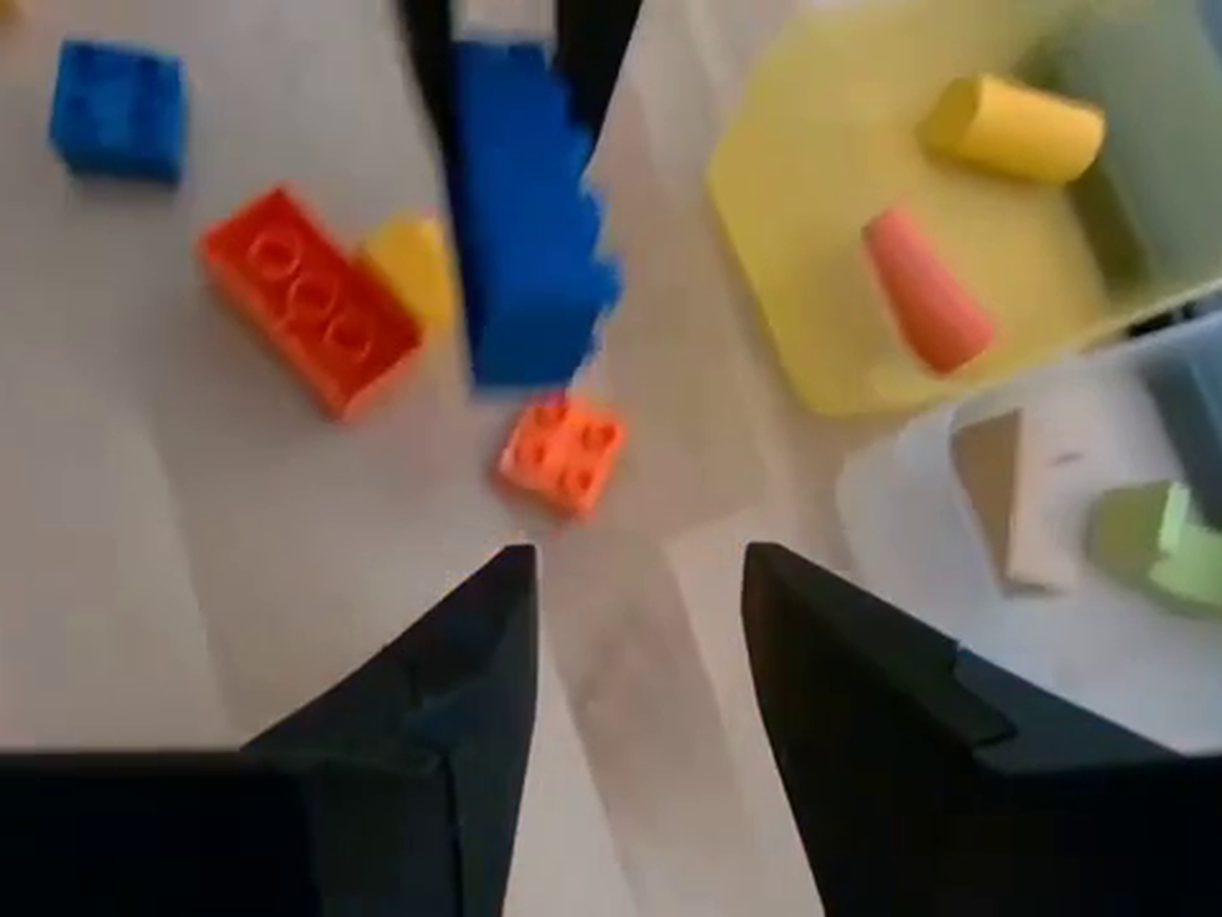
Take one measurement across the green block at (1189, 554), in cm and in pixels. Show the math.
Physical size ≈ 3.4 cm
Endpoints: (1162, 603), (1206, 525)
Apparent size = √((1206 − 1162)² + (603 − 525)²) = 90 px
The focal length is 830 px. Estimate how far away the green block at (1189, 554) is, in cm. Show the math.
Distance from the camera = focal length × physical size / apparent size = 830 × 3.4 / 90 = 31.4 cm
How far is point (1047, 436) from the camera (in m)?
0.332
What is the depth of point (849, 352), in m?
0.262
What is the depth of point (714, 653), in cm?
27.3
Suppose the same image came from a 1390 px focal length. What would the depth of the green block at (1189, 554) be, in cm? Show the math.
Distance from the camera = focal length × physical size / apparent size = 1390 × 3.4 / 90 = 52.5 cm
